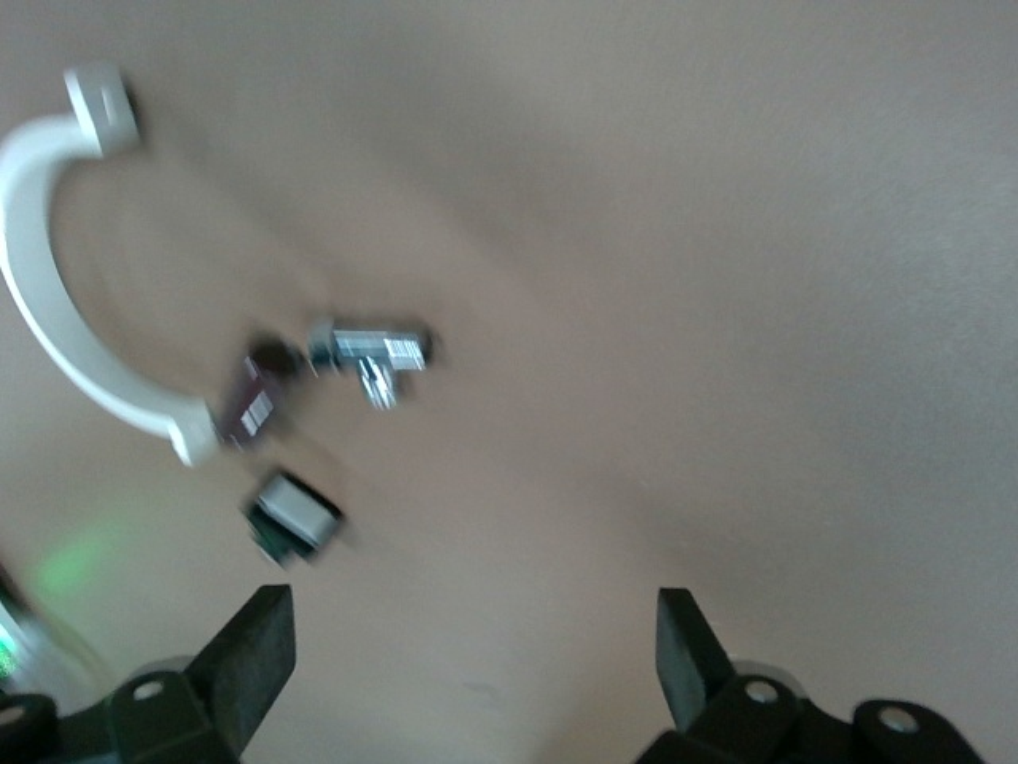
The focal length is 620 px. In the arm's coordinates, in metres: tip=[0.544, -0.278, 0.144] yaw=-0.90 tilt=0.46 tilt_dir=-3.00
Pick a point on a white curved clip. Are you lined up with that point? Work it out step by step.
White curved clip: pixel (48, 287)
Where the gripper would land: (566, 378)
Offset right in the picture: about -0.291 m
Offset up in the picture: about 0.028 m
Picture right, in the arm's axes = (cos(yaw), sin(yaw)) = (cos(-0.90), sin(-0.90)) = (0.622, -0.783)
Picture up, in the arm's axes = (-sin(yaw), cos(yaw)) = (0.783, 0.622)
Move = offset right * picture right + offset up * picture up = -0.291 * (0.622, -0.783) + 0.028 * (0.783, 0.622) = (-0.159, 0.245) m
Target = tip + move = (0.544, -0.278) + (-0.159, 0.245) = (0.385, -0.033) m
Distance to move = sqrt((-0.159)^2 + 0.245^2) = 0.292 m
Lined up (within 0.02 m)? 0.292 >= 0.02, so no
